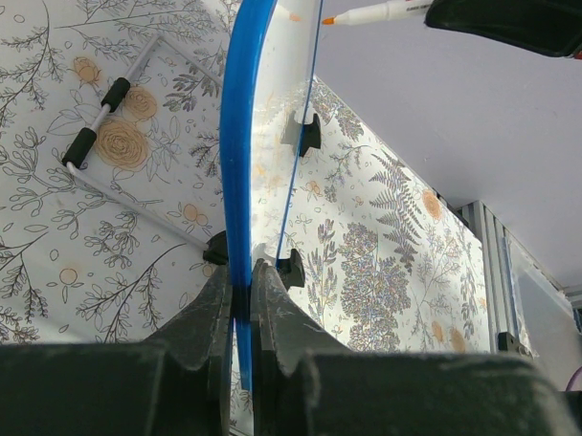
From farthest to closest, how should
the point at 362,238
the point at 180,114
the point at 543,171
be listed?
the point at 543,171 > the point at 362,238 > the point at 180,114

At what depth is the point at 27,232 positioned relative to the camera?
20.2cm

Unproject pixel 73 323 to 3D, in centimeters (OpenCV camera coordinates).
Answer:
(-11.3, 5.5, 20.2)

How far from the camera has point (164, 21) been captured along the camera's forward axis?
329 millimetres

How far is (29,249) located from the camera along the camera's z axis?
20.0cm

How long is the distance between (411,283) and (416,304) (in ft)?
0.073

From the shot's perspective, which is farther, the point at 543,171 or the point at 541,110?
the point at 543,171

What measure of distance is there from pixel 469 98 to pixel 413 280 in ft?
0.825

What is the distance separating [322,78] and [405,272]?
0.819 feet

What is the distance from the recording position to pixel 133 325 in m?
0.223

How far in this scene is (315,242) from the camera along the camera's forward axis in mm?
361

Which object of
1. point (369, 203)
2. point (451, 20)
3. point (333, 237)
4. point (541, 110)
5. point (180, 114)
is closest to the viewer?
point (451, 20)

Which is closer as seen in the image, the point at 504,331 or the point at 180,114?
the point at 180,114

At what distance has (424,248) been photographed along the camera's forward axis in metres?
0.493

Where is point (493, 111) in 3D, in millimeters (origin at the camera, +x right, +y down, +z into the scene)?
(257, -136, 550)

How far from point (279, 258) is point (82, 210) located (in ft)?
0.484

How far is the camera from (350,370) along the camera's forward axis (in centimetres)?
3.4

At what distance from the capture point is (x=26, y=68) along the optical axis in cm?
23.3

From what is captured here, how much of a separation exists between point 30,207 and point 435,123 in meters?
0.504

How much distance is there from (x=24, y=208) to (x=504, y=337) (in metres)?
0.544

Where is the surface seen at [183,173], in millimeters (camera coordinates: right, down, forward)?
(-77, -31, 286)

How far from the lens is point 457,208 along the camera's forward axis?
2.283 ft
